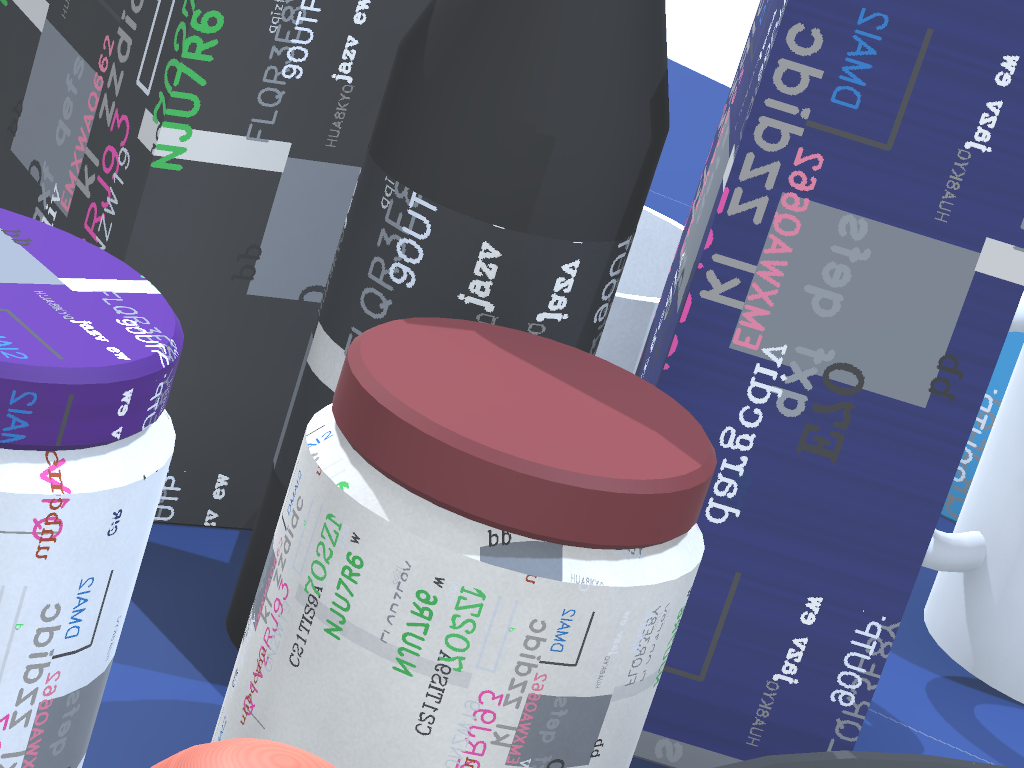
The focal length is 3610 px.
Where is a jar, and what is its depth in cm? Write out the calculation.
Location: (474, 558)
Endpoints: (281, 510), (676, 630)
Size in the image = sqrt((676 - 281)^2 + (630 - 510)^2) = 413 px
Real size ≈ 8.1 cm
Depth = focal length * real size / size in the image = 3610 * 8.1 / 413 = 70.8 cm
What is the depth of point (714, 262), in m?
0.764
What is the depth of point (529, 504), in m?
0.672
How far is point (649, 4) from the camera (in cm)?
74.6
